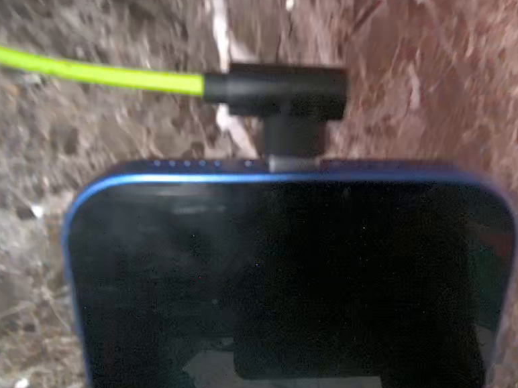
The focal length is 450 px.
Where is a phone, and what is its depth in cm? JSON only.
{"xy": [288, 305], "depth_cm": 6.8}
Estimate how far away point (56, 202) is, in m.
0.132
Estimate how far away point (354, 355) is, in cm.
7.2
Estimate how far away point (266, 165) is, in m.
0.064
